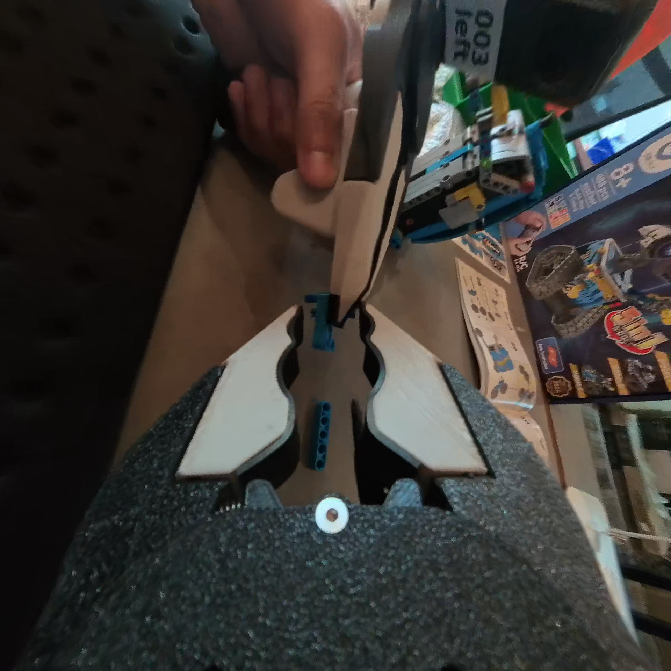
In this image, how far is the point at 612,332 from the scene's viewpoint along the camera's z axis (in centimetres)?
37.1

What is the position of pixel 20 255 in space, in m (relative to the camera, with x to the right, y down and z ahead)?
(-0.110, -0.028, 0.098)

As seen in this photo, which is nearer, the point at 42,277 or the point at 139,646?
the point at 139,646

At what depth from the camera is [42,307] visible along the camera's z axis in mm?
99

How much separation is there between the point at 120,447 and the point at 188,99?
0.184m

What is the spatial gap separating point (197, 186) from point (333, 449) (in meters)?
0.182

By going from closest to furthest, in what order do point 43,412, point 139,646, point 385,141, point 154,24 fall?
point 139,646, point 43,412, point 385,141, point 154,24

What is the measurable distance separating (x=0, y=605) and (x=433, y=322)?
30.0 cm

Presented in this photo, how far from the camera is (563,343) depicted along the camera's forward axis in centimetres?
41.5

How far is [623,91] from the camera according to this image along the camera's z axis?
863 mm

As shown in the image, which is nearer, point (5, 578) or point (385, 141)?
point (5, 578)

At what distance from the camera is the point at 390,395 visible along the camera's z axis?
0.268 feet

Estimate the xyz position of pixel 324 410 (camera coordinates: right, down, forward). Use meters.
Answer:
(-0.007, 0.048, 0.179)

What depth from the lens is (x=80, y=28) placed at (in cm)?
12.9

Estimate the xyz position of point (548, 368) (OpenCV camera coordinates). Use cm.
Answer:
(32.5, 5.0, 43.0)

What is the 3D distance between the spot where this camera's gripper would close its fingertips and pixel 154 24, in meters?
0.184

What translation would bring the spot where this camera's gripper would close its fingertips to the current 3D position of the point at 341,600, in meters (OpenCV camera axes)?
(0.002, 0.054, -0.111)

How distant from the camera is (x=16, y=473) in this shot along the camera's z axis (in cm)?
8.6

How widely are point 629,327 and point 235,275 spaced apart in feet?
1.553

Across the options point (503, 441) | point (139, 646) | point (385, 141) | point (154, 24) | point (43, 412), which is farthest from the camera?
point (154, 24)

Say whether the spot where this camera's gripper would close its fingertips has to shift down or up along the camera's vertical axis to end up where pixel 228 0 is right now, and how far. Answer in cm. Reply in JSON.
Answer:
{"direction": "up", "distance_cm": 14.8}

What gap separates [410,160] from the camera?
0.177 metres

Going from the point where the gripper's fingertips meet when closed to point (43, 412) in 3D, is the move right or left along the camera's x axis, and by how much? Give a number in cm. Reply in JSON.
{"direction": "left", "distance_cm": 9.6}

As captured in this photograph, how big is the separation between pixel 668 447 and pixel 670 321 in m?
4.137

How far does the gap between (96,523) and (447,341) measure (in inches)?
11.58

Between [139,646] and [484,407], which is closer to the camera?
[139,646]

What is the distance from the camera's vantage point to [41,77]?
0.115m
